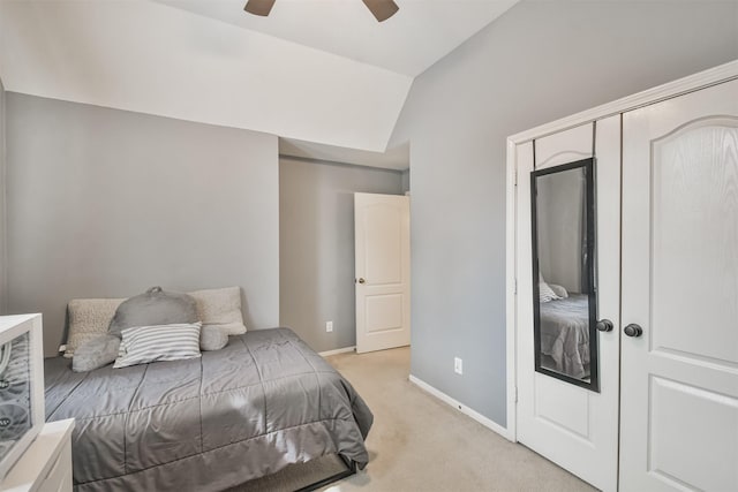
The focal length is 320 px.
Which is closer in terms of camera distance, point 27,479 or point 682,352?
point 27,479

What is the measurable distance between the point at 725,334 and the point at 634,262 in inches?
16.2

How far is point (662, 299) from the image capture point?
58.2 inches

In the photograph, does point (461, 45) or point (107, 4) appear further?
point (461, 45)

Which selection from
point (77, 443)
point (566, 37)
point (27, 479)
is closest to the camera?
point (27, 479)

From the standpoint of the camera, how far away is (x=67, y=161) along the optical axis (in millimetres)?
2334

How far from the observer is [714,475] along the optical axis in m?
1.33

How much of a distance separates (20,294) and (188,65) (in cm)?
199

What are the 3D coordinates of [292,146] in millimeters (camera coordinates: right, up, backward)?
(-793, 1025, -3352)

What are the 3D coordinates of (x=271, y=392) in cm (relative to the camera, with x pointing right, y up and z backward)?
(-51, -76, -169)

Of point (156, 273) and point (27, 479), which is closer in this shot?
point (27, 479)

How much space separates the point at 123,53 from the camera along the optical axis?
2.25m

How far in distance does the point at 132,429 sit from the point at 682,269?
250cm

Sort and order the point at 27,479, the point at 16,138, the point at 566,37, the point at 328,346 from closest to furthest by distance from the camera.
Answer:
the point at 27,479, the point at 566,37, the point at 16,138, the point at 328,346

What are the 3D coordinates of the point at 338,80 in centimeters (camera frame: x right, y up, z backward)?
(-27, 147, -287)

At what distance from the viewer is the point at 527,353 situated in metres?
2.06

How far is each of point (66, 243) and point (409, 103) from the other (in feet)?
9.98

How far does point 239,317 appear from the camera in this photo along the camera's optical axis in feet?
8.94

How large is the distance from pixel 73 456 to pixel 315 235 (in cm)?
274

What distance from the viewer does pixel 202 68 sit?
97.3 inches

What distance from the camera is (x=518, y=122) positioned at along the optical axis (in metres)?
2.14

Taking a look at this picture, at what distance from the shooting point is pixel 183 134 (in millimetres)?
2697

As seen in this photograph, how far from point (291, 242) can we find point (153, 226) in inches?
54.1
